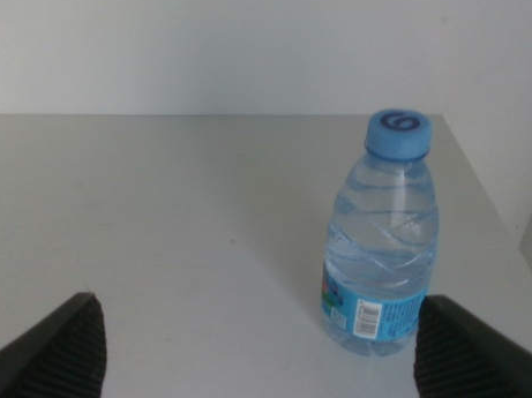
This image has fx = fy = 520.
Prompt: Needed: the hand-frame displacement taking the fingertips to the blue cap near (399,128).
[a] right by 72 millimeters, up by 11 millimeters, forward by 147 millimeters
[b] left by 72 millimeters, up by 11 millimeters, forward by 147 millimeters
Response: [a] right by 72 millimeters, up by 11 millimeters, forward by 147 millimeters

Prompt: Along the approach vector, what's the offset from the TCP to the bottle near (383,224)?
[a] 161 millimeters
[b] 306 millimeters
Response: [a] 161 millimeters

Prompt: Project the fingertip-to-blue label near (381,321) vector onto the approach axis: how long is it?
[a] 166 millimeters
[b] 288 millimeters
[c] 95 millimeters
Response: [a] 166 millimeters

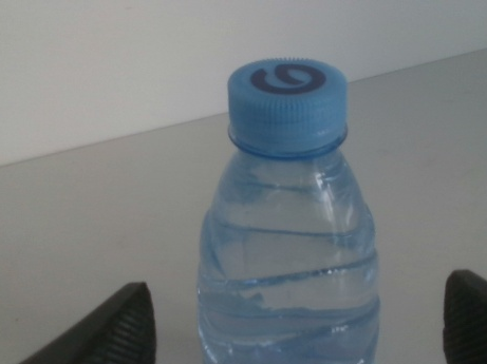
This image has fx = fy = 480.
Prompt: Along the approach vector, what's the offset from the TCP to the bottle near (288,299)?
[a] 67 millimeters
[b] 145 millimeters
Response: [b] 145 millimeters

